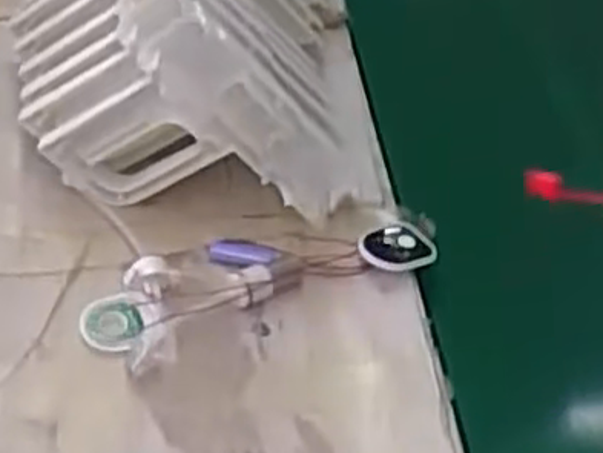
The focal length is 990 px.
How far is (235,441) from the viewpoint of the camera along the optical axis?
0.683m

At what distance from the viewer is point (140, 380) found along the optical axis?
0.685m

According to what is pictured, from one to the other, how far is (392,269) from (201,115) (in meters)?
0.187

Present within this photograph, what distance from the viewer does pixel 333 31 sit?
995 millimetres

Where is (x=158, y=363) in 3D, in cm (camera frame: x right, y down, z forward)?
(-10.3, 9.8, 69.4)

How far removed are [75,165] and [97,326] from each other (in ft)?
0.458

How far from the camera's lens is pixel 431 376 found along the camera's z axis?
2.332 ft

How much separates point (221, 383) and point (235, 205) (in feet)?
0.526

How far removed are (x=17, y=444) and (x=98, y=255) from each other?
17.5 cm

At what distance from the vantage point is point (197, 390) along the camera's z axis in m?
0.697

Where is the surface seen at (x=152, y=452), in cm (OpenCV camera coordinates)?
(-10.0, 15.0, 64.4)

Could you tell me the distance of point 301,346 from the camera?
735mm

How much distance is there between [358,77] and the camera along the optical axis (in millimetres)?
1020

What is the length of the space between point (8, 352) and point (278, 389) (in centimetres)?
19.5

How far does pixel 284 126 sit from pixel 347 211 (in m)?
0.098

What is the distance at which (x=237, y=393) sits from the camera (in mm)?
703

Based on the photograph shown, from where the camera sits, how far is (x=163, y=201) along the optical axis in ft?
2.612

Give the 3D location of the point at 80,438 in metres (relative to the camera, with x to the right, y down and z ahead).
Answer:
(-0.148, 0.141, 0.641)
